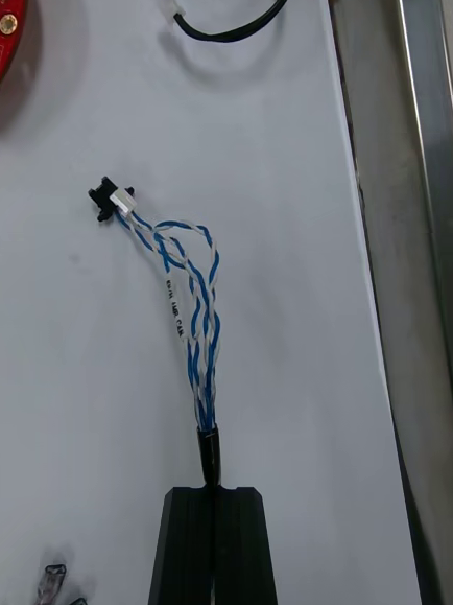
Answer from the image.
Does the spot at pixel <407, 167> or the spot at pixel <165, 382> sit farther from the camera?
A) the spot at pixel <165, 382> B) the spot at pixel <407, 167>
A
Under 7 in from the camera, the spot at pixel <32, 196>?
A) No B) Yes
B
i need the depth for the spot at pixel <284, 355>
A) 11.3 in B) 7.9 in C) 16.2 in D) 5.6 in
D
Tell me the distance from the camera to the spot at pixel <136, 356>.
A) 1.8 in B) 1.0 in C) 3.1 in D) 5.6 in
D
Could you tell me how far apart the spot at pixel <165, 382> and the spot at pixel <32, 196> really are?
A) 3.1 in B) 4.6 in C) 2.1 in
A
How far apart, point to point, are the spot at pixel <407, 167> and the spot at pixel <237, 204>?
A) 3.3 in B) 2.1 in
B
